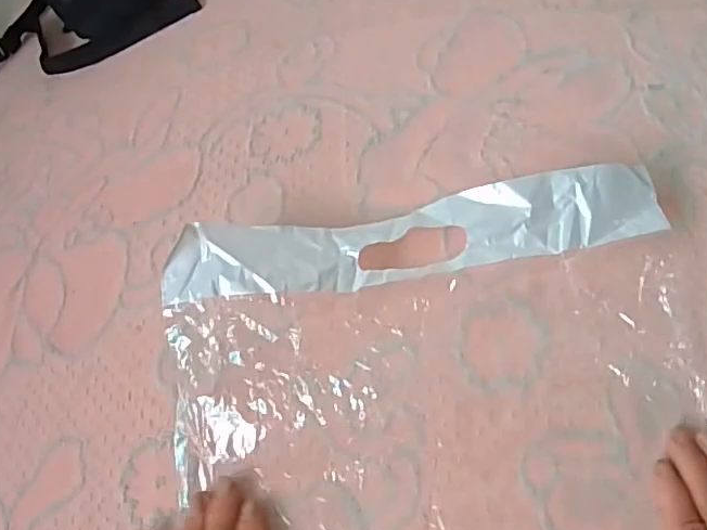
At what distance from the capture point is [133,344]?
1.379 feet

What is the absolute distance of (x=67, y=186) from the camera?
507 mm

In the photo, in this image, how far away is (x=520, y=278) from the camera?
0.397 meters

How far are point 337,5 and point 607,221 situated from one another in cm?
32.5

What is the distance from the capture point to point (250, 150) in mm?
490

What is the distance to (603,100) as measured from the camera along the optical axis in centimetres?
46.8

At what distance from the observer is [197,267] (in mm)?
388

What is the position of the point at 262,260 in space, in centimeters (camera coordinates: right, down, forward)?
(-5.3, -0.3, 39.0)

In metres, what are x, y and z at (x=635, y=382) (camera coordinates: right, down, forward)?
(0.163, 0.062, 0.356)

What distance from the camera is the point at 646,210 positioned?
372 millimetres

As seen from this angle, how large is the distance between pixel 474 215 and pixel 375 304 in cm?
7.8

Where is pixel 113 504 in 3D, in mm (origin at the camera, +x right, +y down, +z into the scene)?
(-146, 141, 365)

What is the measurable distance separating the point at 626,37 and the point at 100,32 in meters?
0.479

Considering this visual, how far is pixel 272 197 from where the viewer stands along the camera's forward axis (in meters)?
0.464

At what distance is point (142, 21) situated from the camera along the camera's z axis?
59.7cm
